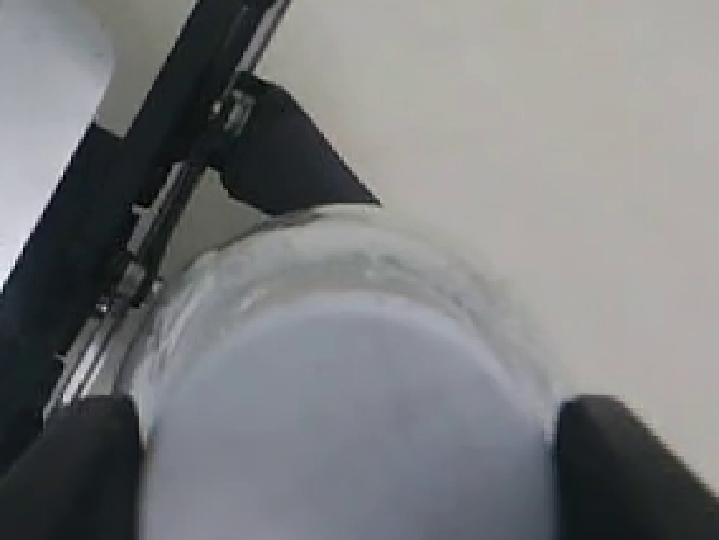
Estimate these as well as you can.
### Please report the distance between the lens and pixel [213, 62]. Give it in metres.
0.255 meters

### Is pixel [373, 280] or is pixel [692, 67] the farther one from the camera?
Pixel [692, 67]

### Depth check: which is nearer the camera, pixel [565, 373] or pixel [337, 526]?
Pixel [337, 526]

